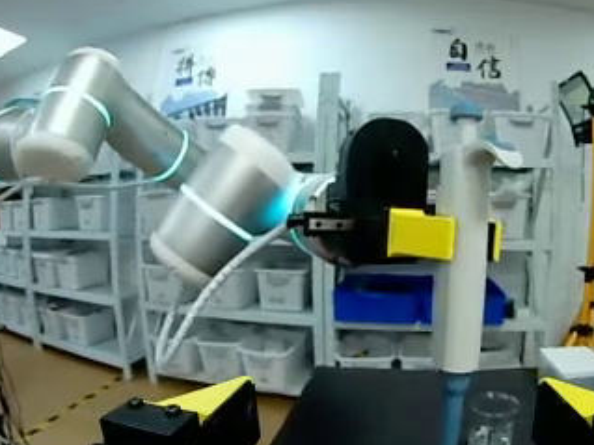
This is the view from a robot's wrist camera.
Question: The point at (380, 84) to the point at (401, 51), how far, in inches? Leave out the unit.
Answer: 10.9

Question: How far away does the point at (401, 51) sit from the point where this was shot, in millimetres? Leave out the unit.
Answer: 2365

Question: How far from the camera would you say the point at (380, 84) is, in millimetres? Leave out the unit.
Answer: 2402

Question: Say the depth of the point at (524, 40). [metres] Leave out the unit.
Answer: 2.121

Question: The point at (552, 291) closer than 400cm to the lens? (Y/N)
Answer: Y

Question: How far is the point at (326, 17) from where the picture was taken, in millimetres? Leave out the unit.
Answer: 2519

